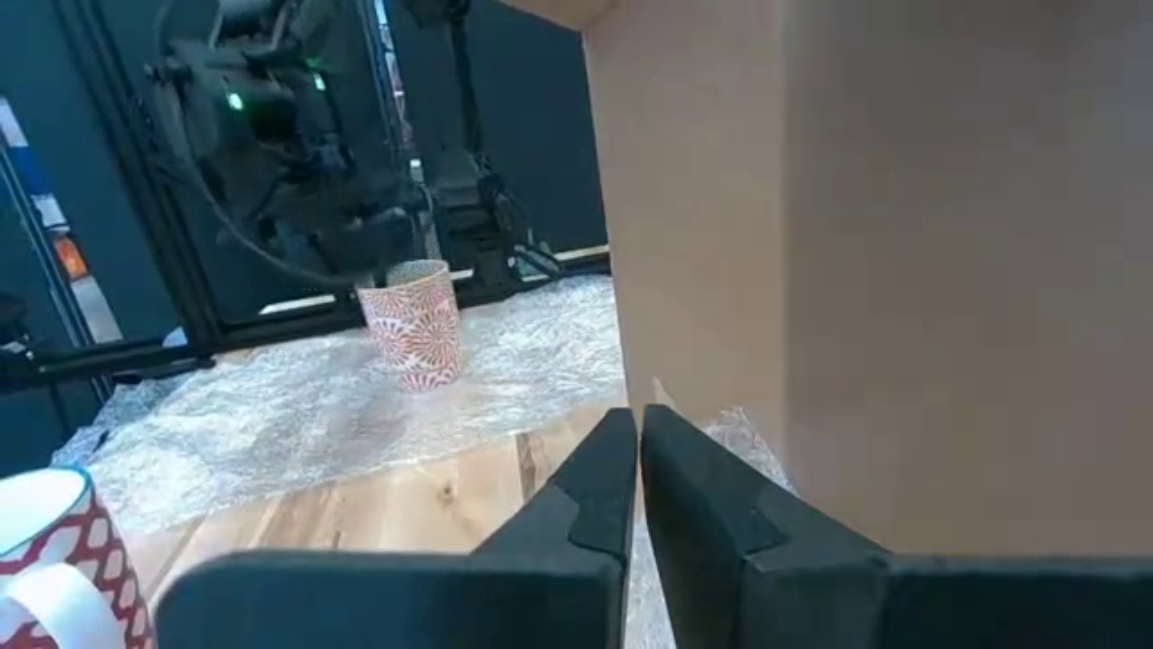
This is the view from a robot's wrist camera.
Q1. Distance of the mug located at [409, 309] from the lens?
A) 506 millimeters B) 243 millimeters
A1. A

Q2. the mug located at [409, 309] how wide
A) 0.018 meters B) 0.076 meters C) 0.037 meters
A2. B

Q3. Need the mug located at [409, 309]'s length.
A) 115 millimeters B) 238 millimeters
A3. A

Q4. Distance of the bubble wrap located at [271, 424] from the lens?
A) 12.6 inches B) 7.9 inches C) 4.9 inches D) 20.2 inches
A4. D

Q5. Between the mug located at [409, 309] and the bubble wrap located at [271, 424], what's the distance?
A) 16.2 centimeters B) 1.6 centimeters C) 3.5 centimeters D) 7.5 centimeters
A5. A

